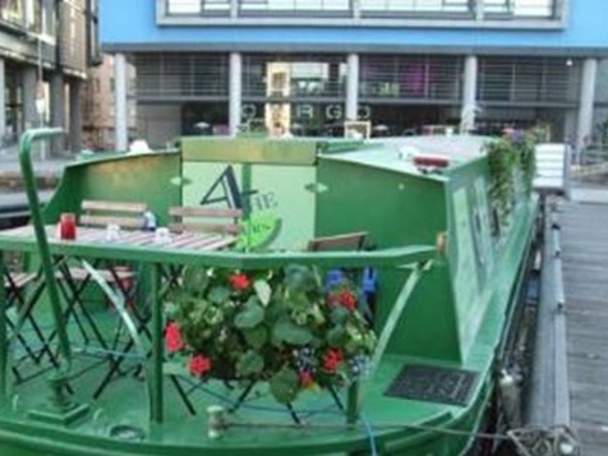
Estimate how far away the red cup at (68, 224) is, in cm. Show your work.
Edge pixels: (67, 212), (67, 240)
Physical span ≈ 14.0 cm
Span in the image = 240 - 212 = 28 px
Focal length ≈ 950 px
Distance from the camera = focal length × physical span / span in the image = 950 × 14.0 / 28 = 475.0 cm
